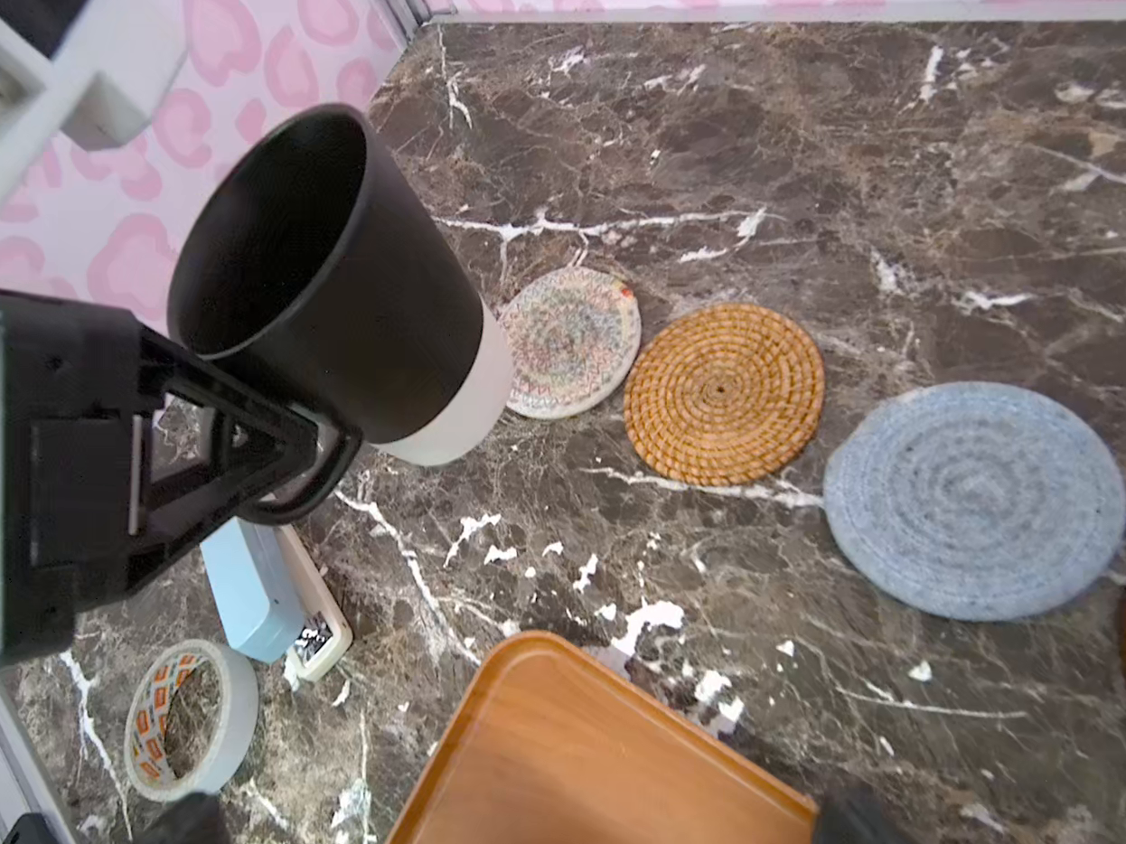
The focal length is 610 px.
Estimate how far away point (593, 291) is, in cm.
39.8
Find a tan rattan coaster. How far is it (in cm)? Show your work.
Pixel: (728, 380)
Edges: (625, 394), (823, 394)
Apparent size = 823 - 625 = 198 px
Actual size ≈ 10.4 cm
Depth = focal length × actual size / apparent size = 610 × 10.4 / 198 = 32.0 cm
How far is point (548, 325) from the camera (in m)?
0.40
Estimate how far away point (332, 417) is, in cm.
20.6
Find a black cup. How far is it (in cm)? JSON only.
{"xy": [324, 298], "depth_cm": 16.6}
